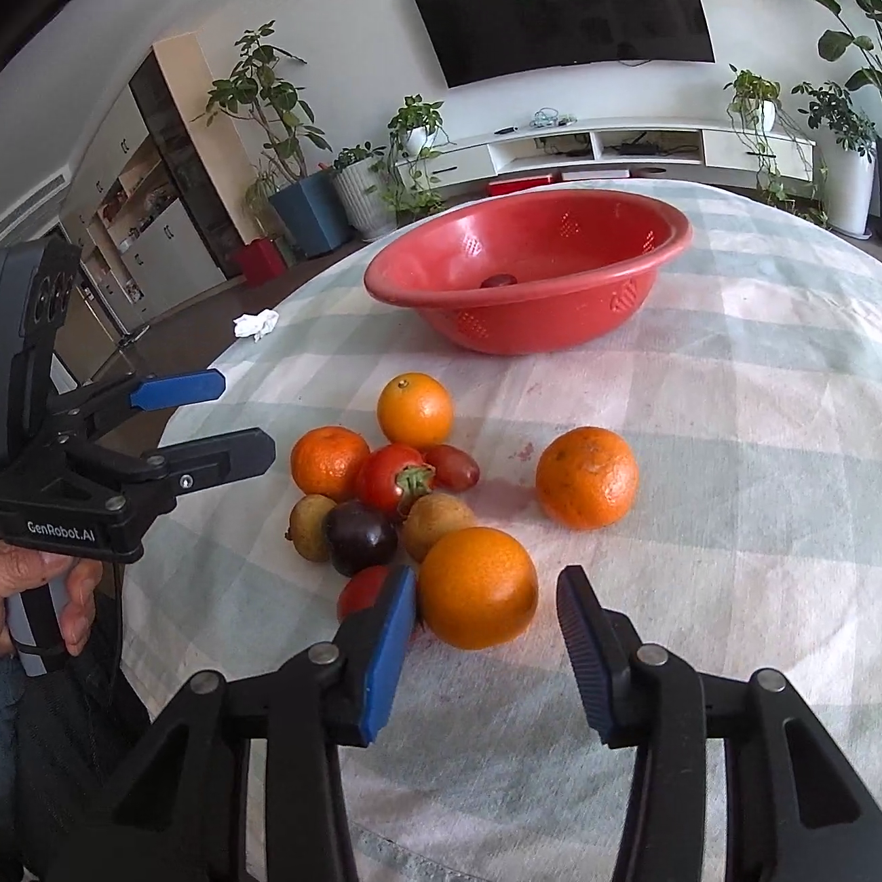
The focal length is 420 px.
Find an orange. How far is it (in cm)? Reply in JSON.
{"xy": [475, 580], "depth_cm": 11.4}
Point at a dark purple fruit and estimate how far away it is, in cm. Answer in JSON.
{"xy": [363, 540], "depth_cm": 14.9}
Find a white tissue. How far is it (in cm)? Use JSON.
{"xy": [250, 326], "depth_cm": 35.4}
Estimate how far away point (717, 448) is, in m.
0.158
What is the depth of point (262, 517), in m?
0.204
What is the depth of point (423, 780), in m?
0.105
